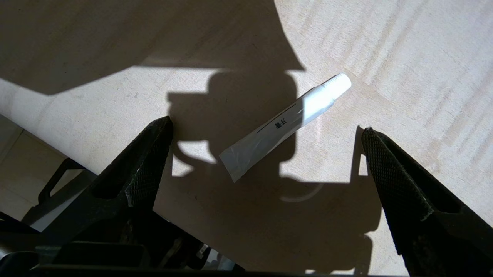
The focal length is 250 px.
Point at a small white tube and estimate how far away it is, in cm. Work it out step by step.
Position in the image: (285, 125)
Edge pixels: (226, 169), (346, 75)
Size in the image = √((346 - 226)² + (169 - 75)²) = 152 px
Physical size ≈ 7.4 cm
Distance = focal length · physical size / size in the image = 250 · 7.4 / 152 = 12.2 cm
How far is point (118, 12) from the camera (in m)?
0.120
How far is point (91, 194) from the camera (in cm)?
7.3
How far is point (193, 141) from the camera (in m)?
0.129
